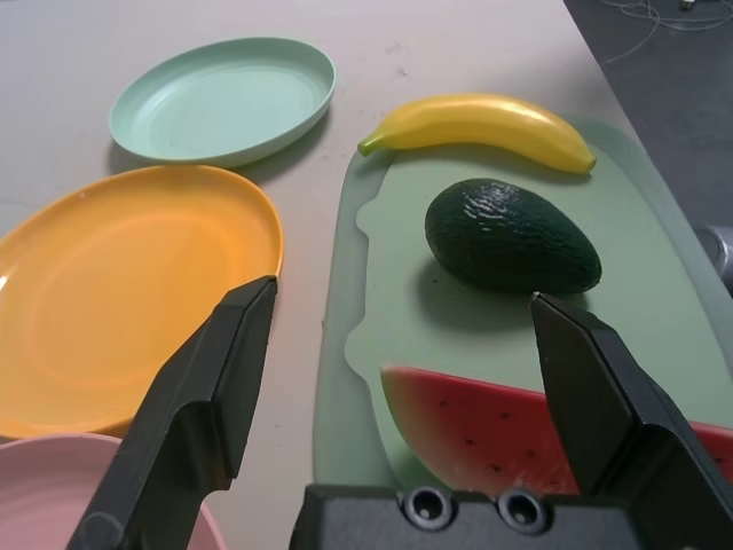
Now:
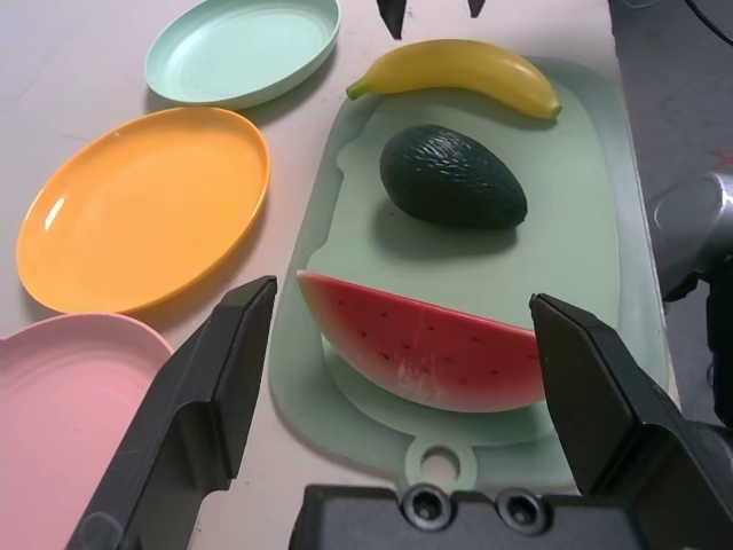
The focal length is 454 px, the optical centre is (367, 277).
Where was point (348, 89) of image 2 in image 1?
[361, 145]
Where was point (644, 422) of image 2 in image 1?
on the gripper
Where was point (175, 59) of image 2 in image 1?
[145, 114]
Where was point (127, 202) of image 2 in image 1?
[96, 278]
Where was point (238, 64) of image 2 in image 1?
[221, 120]
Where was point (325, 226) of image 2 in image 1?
[357, 298]
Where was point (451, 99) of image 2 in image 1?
[472, 154]
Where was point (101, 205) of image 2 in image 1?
[60, 283]
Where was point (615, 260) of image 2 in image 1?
[705, 323]
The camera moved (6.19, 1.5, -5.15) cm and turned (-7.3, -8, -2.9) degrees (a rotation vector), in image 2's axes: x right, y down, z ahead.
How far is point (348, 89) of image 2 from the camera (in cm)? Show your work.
Same point in image 1: (361, 145)
Lens distortion: small
Without the rotation = (361, 145) rotated by (7.3, 8, 2.9) degrees = (435, 79)
Parallax in x = 435 - 348 = 87 px
Pixels from centre = 435 - 367 = 68 px
Depth = (focal length · move right - pixels from centre · move ahead) / parallax = (454 · 6.19 - 68 · (-5.15)) / 87 = (2810.26 - (-350.2)) / 87 = 3160.46 / 87 = 36.3 cm
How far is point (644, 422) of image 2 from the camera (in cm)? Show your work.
Same point in image 1: it moves with the camera, so can't triangulate
Depth by eye ≈ 7.7 cm
